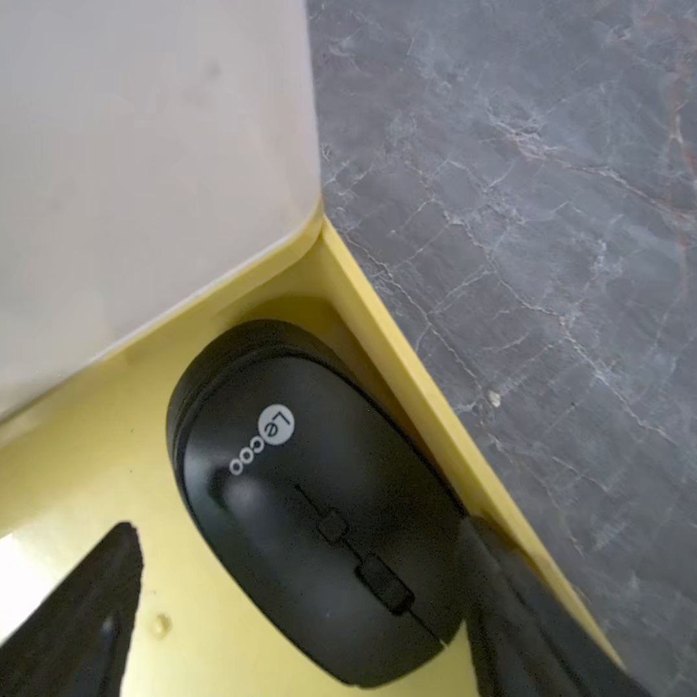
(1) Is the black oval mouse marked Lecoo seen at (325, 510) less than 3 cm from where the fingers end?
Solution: Yes
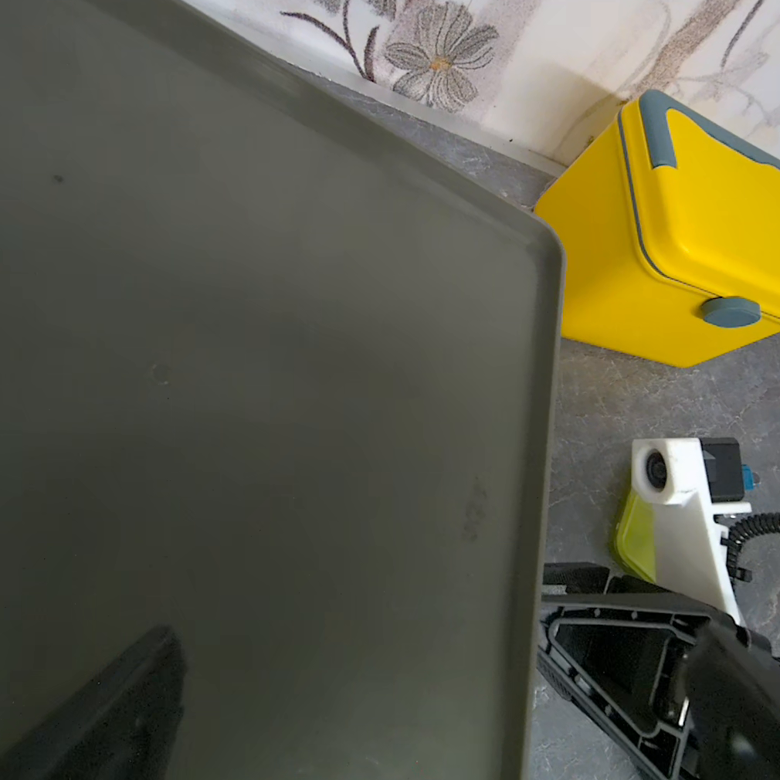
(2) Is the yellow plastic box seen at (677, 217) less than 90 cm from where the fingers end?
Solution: Yes
